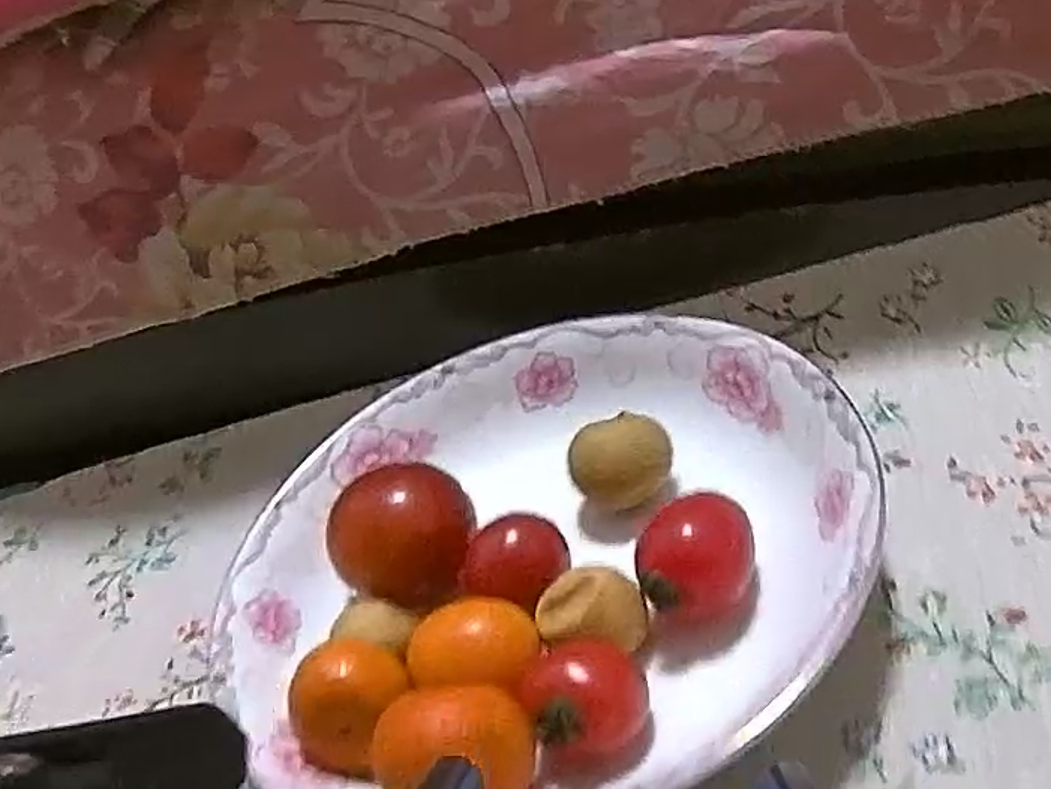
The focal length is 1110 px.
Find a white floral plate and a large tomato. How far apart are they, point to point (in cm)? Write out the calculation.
White floral plate: at (754, 372), depth ≈ 31.3 cm
Large tomato: at (399, 533), depth ≈ 29.3 cm
Difference in the image plane ≈ 10.7 cm
Depth difference = 31.3 - 29.3 = 2.0 cm
Total distance = √(difference in the image plane² + depth difference²) = √(10.7² + 2.0²) = 10.9 cm
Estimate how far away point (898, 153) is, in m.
0.332
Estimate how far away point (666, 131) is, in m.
0.327
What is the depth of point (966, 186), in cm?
33.7
